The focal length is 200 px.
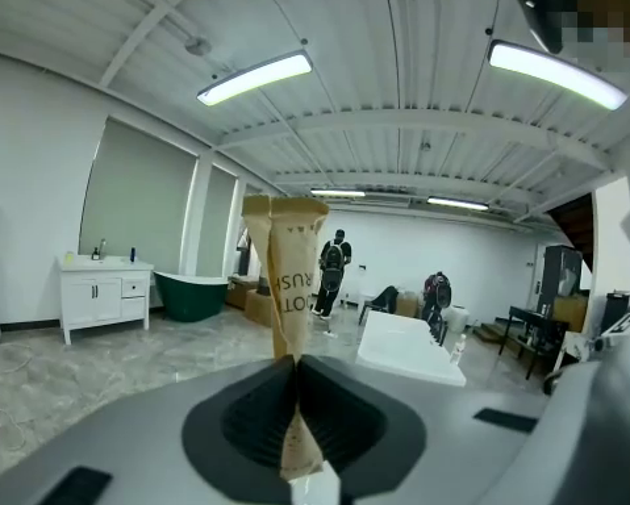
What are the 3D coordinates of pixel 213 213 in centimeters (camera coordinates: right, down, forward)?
(-183.7, -72.7, 330.6)

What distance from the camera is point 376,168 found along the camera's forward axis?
3.445 metres

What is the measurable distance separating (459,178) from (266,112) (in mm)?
3323

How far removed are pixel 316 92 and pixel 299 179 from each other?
90.78 inches

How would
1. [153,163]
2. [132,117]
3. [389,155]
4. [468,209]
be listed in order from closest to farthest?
[132,117]
[153,163]
[389,155]
[468,209]

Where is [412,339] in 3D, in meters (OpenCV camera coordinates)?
(0.924, 0.807, 1.692)

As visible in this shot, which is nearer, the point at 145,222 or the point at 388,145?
the point at 145,222

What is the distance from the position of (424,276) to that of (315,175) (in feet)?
11.229

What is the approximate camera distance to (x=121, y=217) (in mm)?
1810

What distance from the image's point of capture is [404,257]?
4.659 m

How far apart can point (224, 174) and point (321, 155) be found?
1844 millimetres

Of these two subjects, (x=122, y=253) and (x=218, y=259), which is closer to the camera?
(x=122, y=253)

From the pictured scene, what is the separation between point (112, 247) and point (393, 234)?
537.3cm

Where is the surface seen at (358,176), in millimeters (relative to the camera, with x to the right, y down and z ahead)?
(847, -1449, 3682)

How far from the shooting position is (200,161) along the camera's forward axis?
2.795 m

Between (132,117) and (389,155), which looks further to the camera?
(389,155)

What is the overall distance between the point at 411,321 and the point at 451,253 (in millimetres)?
2953

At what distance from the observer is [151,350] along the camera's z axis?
1453 mm

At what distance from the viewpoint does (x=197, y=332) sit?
213.5cm

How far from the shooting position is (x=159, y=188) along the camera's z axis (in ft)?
7.468

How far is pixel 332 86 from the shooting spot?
5.570ft

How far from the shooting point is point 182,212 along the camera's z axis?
8.903 ft

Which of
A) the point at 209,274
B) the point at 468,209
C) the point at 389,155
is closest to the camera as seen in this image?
the point at 389,155
